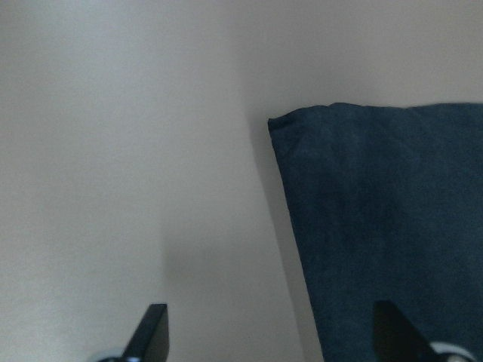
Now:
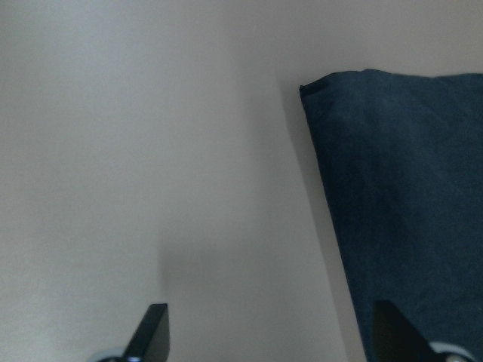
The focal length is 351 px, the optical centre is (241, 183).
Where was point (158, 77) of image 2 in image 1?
[170, 87]
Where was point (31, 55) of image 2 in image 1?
[46, 65]
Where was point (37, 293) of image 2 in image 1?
[52, 299]
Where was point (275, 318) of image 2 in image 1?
[284, 326]
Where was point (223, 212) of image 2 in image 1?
[233, 220]
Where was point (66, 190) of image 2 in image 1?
[80, 198]
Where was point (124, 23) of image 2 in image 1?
[137, 34]
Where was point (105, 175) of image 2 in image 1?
[118, 183]
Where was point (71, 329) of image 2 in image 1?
[85, 334]
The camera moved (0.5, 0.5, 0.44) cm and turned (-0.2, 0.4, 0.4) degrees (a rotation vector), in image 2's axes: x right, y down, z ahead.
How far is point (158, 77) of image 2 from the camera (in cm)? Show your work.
Same point in image 1: (170, 87)
Lens distortion: small
Without the rotation = (170, 87) rotated by (0.2, -0.4, -0.4) degrees = (167, 86)
Disparity in x = 167 - 158 = 9 px, too small to triangulate
Estimated depth ~ 24.9 cm
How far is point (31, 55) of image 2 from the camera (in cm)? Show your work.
Same point in image 1: (46, 65)
Lens distortion: small
Without the rotation = (46, 65) rotated by (0.2, -0.4, -0.4) degrees = (42, 65)
Disparity in x = 42 - 31 = 11 px
Pixels from centre = 42 - 241 = -199 px
Depth = (focal length * move right - pixels from centre * move ahead) / disparity = (351 * 0.5 - (-199) * 0.44) / 11 = (175.5 - (-87.56)) / 11 = 263.06 / 11 = 23.9 cm
